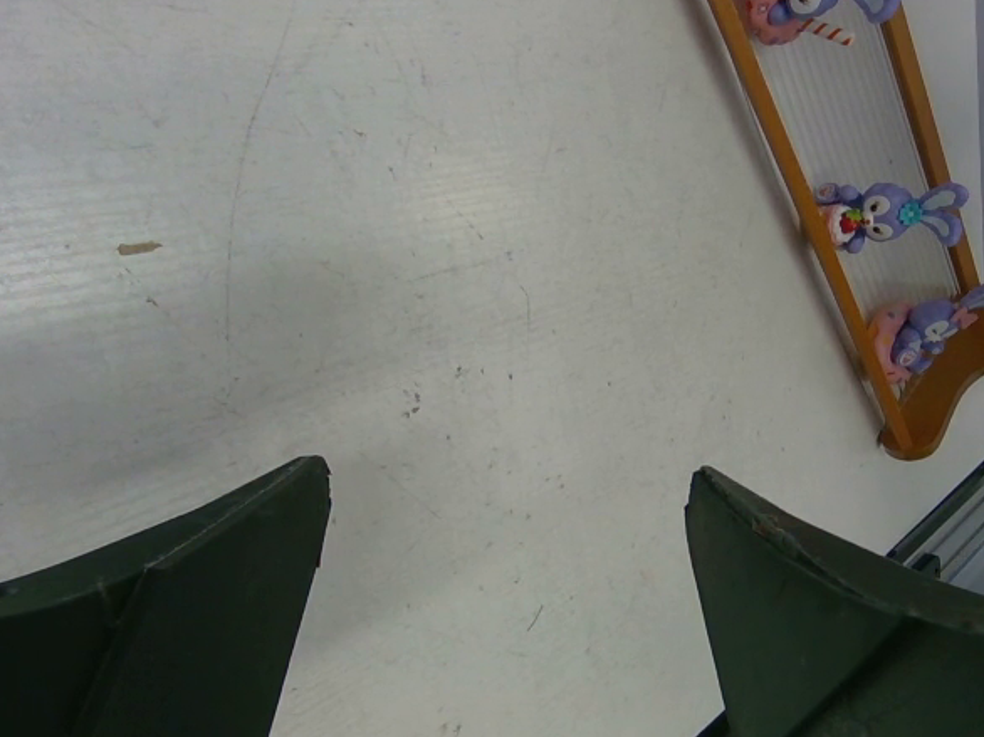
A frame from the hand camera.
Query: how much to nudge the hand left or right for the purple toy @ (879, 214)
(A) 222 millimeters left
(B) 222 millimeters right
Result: (B)
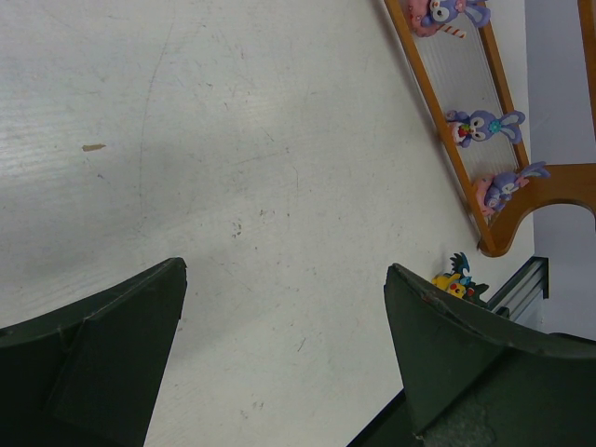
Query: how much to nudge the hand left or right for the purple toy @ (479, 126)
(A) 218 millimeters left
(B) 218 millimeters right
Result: (B)
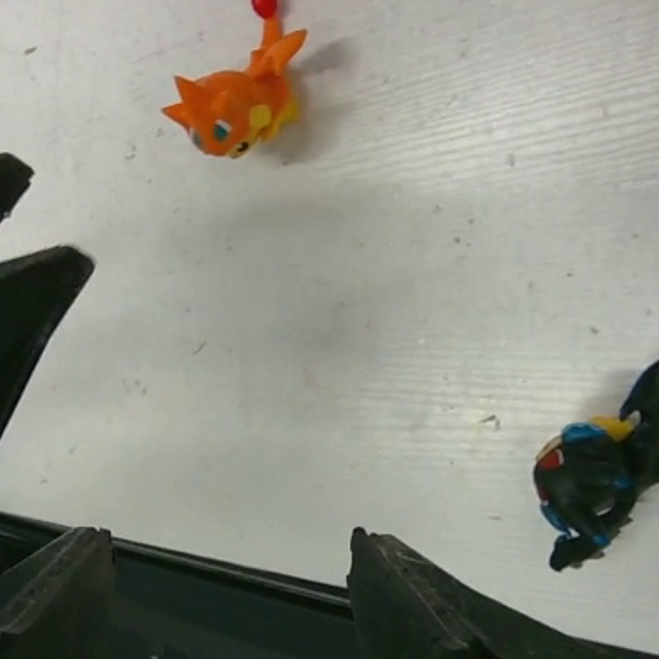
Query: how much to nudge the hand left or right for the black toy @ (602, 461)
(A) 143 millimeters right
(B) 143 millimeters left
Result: (A)
